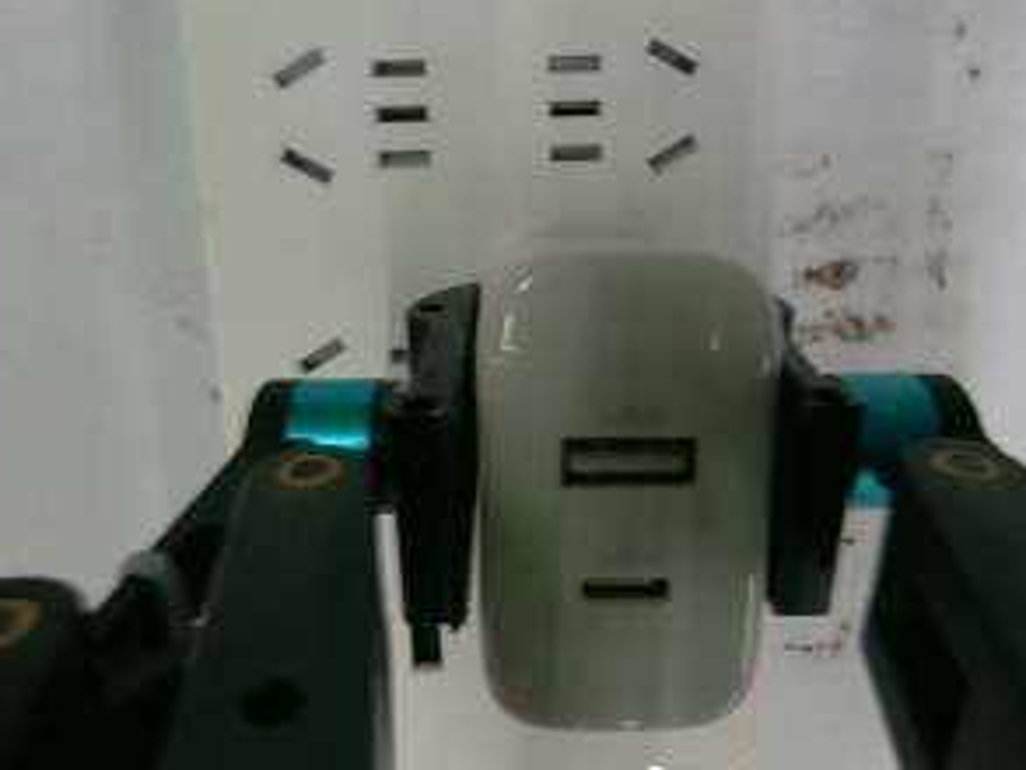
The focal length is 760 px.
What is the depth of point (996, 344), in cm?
14.9
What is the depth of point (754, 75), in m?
0.111
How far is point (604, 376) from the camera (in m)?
0.080
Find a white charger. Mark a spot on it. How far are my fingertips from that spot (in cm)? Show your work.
Where the fingertips would meet: pixel (577, 393), depth ≈ 11.2 cm
White charger: pixel (628, 334), depth ≈ 8.0 cm
Ahead = object depth − fingertip depth = 8.0 − 11.2 = -3.2 cm
Right of the fingertips ≈ 0.3 cm
Down from the fingertips ≈ -0.8 cm
Straight-line distance = √(ahead² + right² + down²) = √((-3.2)² + 0.3² + (-0.8)²) = 3.3 cm
